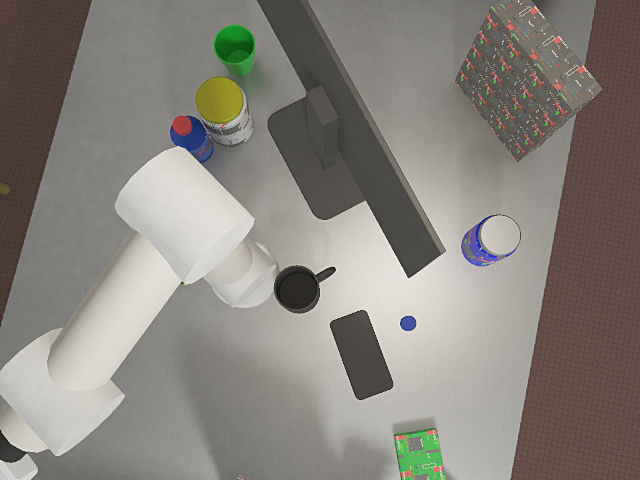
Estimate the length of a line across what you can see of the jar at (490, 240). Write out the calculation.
Physical span ≈ 6.9 cm
Edges: (481, 221), (500, 259)
Apparent span = √((500 − 481)² + (259 − 221)²) = 42 px
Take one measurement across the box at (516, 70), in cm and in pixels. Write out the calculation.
Physical span ≈ 19.2 cm
Edges: (481, 27), (560, 126)
Apparent span = √((560 − 481)² + (126 − 27)²) = 127 px
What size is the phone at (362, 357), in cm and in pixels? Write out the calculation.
Physical span ≈ 14.4 cm
Edges: (347, 315), (376, 394)
Apparent span = √((376 − 347)² + (394 − 315)²) = 84 px
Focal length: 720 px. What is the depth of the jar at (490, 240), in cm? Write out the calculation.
Depth = focal length × physical span / apparent span = 720 × 6.9 / 42 = 118.3 cm
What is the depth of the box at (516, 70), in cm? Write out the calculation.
Depth = focal length × physical span / apparent span = 720 × 19.2 / 127 = 108.9 cm
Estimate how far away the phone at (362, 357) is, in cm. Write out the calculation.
Depth = focal length × physical span / apparent span = 720 × 14.4 / 84 = 123.4 cm
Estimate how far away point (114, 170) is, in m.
1.308
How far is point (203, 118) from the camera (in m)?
1.185
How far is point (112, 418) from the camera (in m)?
1.247
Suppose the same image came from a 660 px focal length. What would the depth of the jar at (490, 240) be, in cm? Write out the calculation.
Depth = focal length × physical span / apparent span = 660 × 6.9 / 42 = 108.4 cm
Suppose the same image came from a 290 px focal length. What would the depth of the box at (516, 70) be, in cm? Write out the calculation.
Depth = focal length × physical span / apparent span = 290 × 19.2 / 127 = 43.8 cm
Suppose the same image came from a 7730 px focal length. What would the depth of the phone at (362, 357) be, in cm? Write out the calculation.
Depth = focal length × physical span / apparent span = 7730 × 14.4 / 84 = 1325.1 cm
